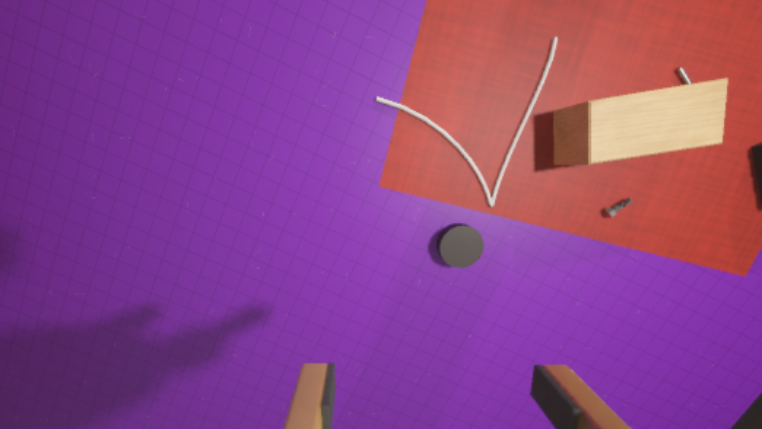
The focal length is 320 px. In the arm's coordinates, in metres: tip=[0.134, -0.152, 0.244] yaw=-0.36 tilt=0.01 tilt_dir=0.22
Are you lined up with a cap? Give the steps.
Cap: at (460, 245)
Going straight down, the gripper lands at: (383, 238)
Gap right in the image ~ 0.076 m
Gap up in the image ~ -0.003 m
Image right, in the arm's axes = (cos(yaw), sin(yaw)) = (cos(-0.36), sin(-0.36)) = (0.936, -0.352)
Image up, in the arm's axes = (-sin(yaw), cos(yaw)) = (0.352, 0.936)
Move = gap right * image right + gap up * image up = 0.076 * (0.936, -0.352) + (-0.003) * (0.352, 0.936) = (0.070, -0.030) m
Goal = tip + move = (0.134, -0.152) + (0.070, -0.030) = (0.204, -0.182) m
Length of the move = sqrt(0.070**2 + (-0.030)**2) = 0.076 m
Lined up (within 0.02 m)? 0.076 >= 0.02, so no
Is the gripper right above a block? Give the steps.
Block: at (640, 124)
Going straight down, the gripper lands at: (383, 238)
Gap right in the image ~ 0.204 m
Gap up in the image ~ 0.108 m
Image right, in the arm's axes = (cos(yaw), sin(yaw)) = (cos(-0.36), sin(-0.36)) = (0.936, -0.352)
Image up, in the arm's axes = (-sin(yaw), cos(yaw)) = (0.352, 0.936)
Move = gap right * image right + gap up * image up = 0.204 * (0.936, -0.352) + 0.108 * (0.352, 0.936) = (0.229, 0.029) m
Goal = tip + move = (0.134, -0.152) + (0.229, 0.029) = (0.363, -0.123) m
Length of the move = sqrt(0.229**2 + 0.029**2) = 0.231 m
Lined up (within 0.02 m)? 0.231 >= 0.02, so no
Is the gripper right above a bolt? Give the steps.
Bolt: at (616, 207)
Going straight down, the gripper lands at: (383, 238)
Gap right in the image ~ 0.233 m
Gap up in the image ~ 0.033 m
Image right, in the arm's axes = (cos(yaw), sin(yaw)) = (cos(-0.36), sin(-0.36)) = (0.936, -0.352)
Image up, in the arm's axes = (-sin(yaw), cos(yaw)) = (0.352, 0.936)
Move = gap right * image right + gap up * image up = 0.233 * (0.936, -0.352) + 0.033 * (0.352, 0.936) = (0.230, -0.051) m
Goal = tip + move = (0.134, -0.152) + (0.230, -0.051) = (0.364, -0.203) m
Length of the move = sqrt(0.230**2 + (-0.051)**2) = 0.236 m
Lined up (within 0.02 m)? 0.236 >= 0.02, so no
